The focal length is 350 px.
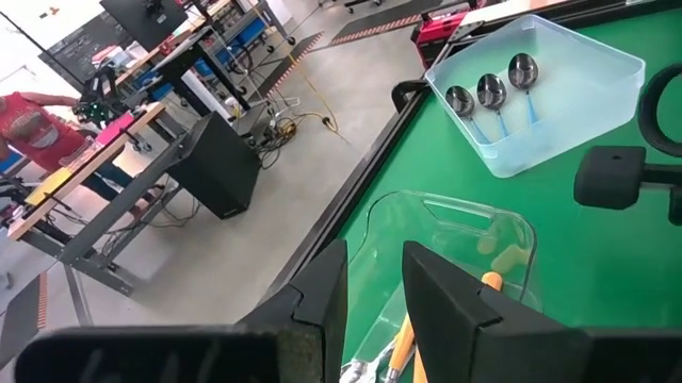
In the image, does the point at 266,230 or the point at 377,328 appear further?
the point at 266,230

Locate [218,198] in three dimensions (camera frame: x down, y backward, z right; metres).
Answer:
(0.028, -2.677, -0.970)

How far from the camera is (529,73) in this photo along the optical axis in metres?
0.527

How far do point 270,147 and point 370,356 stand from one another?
122.80 inches

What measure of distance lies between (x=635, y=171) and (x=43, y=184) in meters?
3.361

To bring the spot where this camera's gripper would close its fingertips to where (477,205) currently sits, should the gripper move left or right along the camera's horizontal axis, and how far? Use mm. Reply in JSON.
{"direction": "right", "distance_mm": 110}

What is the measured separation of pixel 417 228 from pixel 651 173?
209 mm

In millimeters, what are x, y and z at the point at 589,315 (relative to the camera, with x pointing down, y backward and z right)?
(104, -294, 212)

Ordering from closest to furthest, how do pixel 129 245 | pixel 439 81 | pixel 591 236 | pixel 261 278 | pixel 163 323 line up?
1. pixel 591 236
2. pixel 439 81
3. pixel 261 278
4. pixel 163 323
5. pixel 129 245

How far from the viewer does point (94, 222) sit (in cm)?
262.3

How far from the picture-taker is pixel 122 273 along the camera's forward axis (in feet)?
10.301

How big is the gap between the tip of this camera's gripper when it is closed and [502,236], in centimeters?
25.2

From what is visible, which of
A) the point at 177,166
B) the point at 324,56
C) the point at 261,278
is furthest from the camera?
the point at 324,56

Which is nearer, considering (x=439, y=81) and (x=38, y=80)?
(x=439, y=81)

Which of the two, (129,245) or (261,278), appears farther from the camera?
(129,245)

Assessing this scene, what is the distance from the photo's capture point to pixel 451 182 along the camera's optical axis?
0.486 metres

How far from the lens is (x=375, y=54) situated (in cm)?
352.4

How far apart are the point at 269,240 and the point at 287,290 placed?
2283 millimetres

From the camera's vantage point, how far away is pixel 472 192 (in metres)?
0.456

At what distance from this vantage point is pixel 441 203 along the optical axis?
1.122ft

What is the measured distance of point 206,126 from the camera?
268.2 cm

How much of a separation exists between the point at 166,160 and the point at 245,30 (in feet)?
8.499

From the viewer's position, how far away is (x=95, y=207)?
297.5 cm

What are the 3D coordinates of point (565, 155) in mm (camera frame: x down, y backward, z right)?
(-47, -416, 268)

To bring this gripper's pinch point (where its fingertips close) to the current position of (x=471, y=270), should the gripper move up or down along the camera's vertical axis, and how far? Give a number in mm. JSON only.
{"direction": "down", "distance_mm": 64}

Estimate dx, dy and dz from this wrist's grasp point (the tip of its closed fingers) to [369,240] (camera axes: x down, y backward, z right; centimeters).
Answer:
(3.4, -28.9, 1.9)

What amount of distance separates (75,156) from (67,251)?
733 millimetres
